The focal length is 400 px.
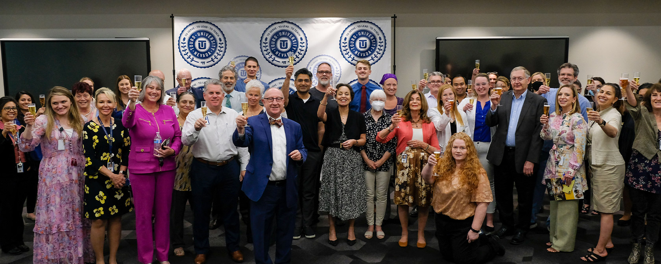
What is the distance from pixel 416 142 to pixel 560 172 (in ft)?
4.39

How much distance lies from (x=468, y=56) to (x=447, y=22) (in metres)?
0.75

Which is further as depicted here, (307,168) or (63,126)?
(307,168)

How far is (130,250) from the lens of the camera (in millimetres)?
3961

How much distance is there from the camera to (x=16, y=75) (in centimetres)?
667

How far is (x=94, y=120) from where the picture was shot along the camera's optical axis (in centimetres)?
325

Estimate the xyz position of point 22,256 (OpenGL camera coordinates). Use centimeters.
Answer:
(-292, -118, -381)

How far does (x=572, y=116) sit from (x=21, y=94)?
18.7 ft

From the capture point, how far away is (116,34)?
690cm

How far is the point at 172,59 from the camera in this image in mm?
6988

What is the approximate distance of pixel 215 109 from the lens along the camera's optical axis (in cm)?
350

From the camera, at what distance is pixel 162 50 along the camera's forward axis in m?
6.96

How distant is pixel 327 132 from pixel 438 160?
112 centimetres

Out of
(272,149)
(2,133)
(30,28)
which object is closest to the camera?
(272,149)

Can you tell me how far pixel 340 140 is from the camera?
399 centimetres

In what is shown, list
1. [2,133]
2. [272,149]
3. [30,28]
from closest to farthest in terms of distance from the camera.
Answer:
[272,149] < [2,133] < [30,28]

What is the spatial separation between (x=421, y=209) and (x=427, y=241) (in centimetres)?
38

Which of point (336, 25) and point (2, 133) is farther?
point (336, 25)

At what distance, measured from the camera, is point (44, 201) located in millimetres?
3242

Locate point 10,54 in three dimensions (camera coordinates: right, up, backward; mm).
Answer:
(-5303, 1286, -6656)

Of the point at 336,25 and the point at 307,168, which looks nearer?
the point at 307,168

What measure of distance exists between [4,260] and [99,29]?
174 inches

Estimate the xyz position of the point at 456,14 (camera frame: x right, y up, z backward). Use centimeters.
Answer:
(225, 209, -716)
